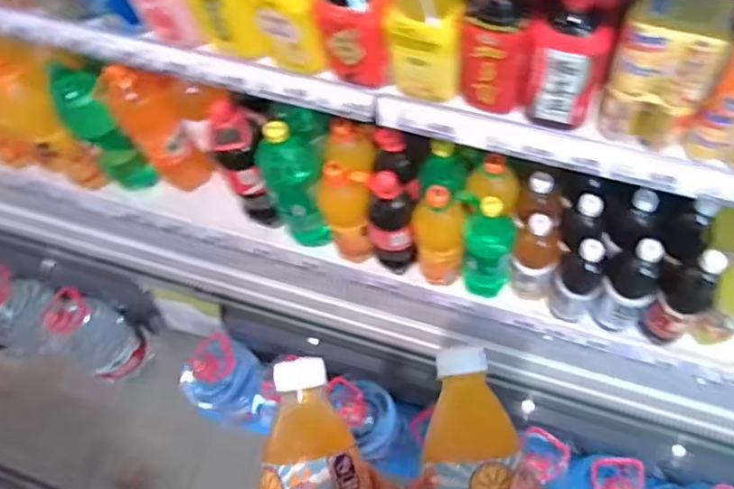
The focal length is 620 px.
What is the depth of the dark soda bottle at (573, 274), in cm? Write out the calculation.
Edge pixels: (589, 238), (569, 321)
Real span ≈ 14.9 cm
Span in pixels = √((589 - 569)² + (321 - 238)²) = 85 px
Distance = focal length × real span / span in pixels = 620 × 14.9 / 85 = 108.7 cm
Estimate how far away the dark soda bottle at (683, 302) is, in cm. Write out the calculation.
Edge pixels: (722, 252), (654, 343)
Real span ≈ 19.0 cm
Span in pixels = √((722 - 654)² + (343 - 252)²) = 114 px
Distance = focal length × real span / span in pixels = 620 × 19.0 / 114 = 103.3 cm
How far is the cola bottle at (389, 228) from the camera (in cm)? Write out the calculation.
Edge pixels: (388, 169), (394, 272)
Real span ≈ 18.7 cm
Span in pixels = √((394 - 388)² + (272 - 169)²) = 103 px
Distance = focal length × real span / span in pixels = 620 × 18.7 / 103 = 112.6 cm
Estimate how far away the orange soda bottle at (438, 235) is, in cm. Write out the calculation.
Edge pixels: (439, 184), (439, 285)
Real span ≈ 17.9 cm
Span in pixels = 285 - 184 = 101 px
Distance = focal length × real span / span in pixels = 620 × 17.9 / 101 = 109.9 cm
